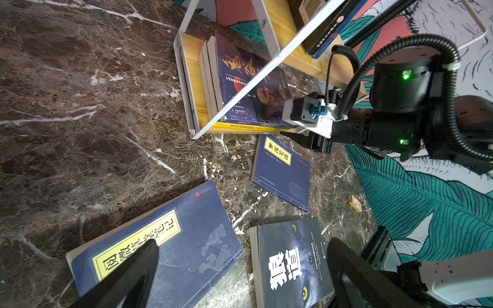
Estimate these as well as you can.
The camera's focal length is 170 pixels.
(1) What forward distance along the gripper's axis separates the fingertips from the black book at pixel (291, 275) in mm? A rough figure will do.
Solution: Approx. 130 mm
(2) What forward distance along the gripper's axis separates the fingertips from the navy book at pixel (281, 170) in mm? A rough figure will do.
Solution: Approx. 294 mm
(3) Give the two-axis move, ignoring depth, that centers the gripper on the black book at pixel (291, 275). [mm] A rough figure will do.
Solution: Right by 98 mm and down by 260 mm
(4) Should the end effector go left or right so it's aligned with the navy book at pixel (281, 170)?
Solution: Right
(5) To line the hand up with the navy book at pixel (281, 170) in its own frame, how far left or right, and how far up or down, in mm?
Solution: Right by 103 mm and down by 147 mm
